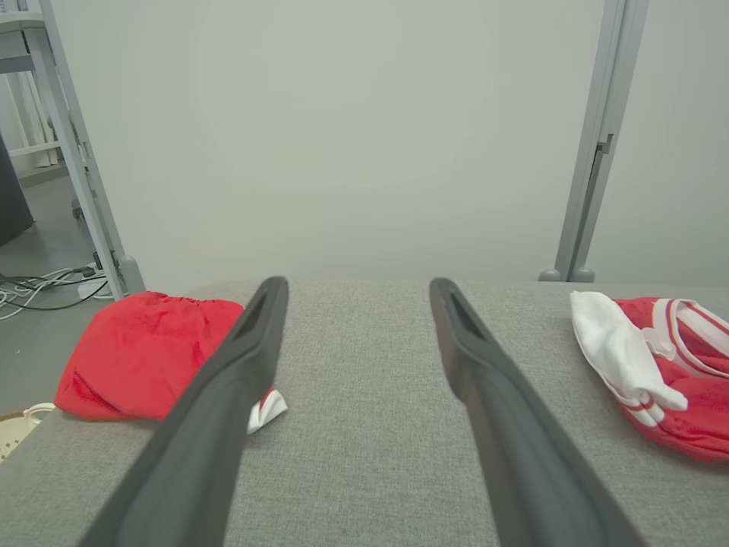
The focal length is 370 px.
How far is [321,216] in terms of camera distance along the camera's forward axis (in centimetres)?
77.0

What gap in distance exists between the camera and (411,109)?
650mm

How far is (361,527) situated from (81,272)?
1499 mm

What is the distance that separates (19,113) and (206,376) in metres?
3.825

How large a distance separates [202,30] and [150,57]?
0.120m

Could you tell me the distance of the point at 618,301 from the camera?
341 mm

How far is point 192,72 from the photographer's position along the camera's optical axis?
67.5cm

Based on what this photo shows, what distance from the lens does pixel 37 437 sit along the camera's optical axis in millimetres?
299

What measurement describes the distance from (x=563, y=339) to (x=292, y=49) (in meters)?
0.618

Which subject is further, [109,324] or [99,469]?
[109,324]

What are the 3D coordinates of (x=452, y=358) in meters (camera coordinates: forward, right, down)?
(0.084, 0.020, 0.019)

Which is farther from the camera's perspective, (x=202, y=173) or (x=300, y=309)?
(x=202, y=173)

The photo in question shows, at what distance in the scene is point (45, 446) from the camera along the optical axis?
0.287 m

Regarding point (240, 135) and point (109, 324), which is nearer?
point (109, 324)

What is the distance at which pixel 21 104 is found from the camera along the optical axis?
265.7cm

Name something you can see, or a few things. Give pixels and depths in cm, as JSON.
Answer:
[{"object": "grey post", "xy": [588, 153], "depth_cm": 64.3}, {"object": "crumpled red-and-white garment", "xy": [721, 411], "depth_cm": 23.3}, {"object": "folded red cloth", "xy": [136, 365], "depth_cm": 30.7}]

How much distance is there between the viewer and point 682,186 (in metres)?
0.647

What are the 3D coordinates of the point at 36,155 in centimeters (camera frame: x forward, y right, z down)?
(279.4, -252.8, -91.1)
